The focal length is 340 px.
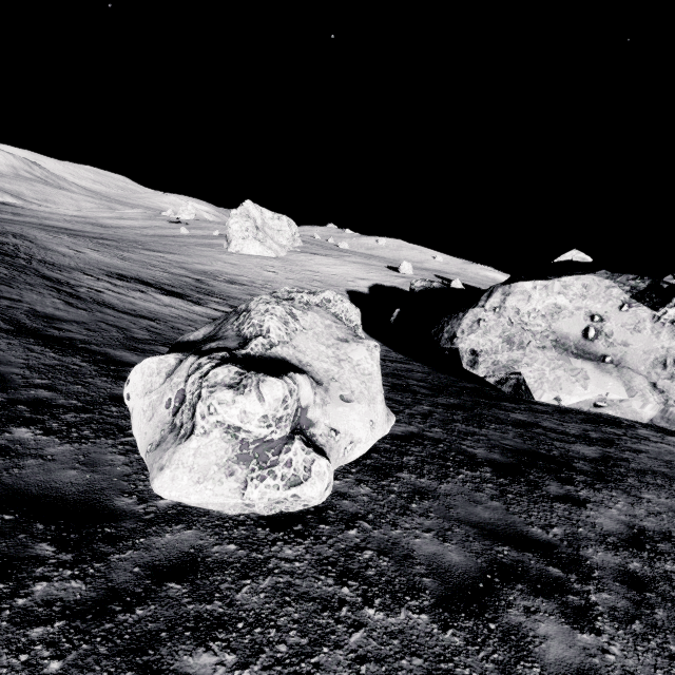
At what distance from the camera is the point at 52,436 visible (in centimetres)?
471

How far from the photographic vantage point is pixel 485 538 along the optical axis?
15.8 feet

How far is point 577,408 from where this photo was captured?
12.3 metres

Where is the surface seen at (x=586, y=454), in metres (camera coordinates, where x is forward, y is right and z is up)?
(9.27, 6.85, -3.20)

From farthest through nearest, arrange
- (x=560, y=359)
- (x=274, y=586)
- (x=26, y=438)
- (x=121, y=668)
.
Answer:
1. (x=560, y=359)
2. (x=26, y=438)
3. (x=274, y=586)
4. (x=121, y=668)

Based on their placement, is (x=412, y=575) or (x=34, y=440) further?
(x=34, y=440)

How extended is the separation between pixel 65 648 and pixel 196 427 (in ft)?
5.98

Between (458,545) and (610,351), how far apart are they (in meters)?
11.1

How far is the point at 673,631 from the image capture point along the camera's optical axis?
3.89 metres

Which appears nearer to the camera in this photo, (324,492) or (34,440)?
(324,492)

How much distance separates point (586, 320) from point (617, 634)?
11.4 meters

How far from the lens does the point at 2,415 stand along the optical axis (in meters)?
4.84

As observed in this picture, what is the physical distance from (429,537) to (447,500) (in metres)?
1.15

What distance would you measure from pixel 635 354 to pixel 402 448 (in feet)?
32.1

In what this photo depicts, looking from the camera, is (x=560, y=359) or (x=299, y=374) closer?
(x=299, y=374)

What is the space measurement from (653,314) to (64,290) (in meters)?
22.2

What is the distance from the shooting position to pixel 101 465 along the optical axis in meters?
4.38

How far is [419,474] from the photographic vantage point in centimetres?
621

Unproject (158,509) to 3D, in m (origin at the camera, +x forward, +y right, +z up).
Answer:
(3.88, -2.06, -1.98)

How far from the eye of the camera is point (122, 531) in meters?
3.47

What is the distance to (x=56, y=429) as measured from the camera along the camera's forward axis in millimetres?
4867

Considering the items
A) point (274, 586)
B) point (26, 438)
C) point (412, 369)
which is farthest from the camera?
point (412, 369)

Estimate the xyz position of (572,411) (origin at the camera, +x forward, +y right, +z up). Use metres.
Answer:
(13.64, 9.48, -3.01)
